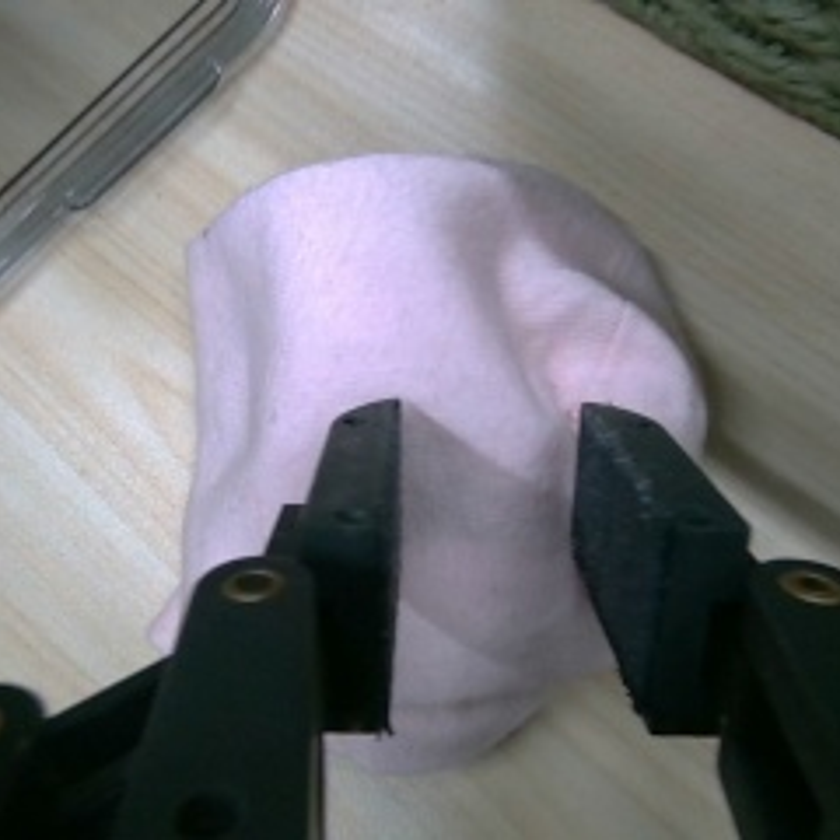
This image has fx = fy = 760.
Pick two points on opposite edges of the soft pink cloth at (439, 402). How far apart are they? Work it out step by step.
Real span ~ 8.5 cm
Endpoints: (406, 773), (462, 159)
Span in the image = sqrt((462 - 406)**2 + (773 - 159)**2) = 617 px
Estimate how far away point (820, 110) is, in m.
0.131
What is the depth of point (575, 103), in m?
0.144
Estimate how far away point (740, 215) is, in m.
0.136
